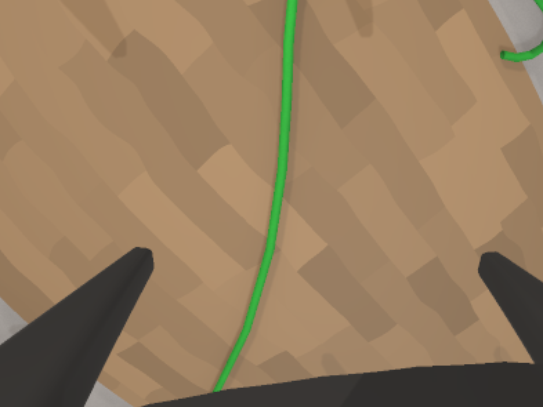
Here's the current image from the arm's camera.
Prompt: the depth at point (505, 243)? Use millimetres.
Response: 216 millimeters

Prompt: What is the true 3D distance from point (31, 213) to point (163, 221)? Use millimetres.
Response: 76 millimeters

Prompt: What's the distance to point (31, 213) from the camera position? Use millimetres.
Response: 194 millimeters

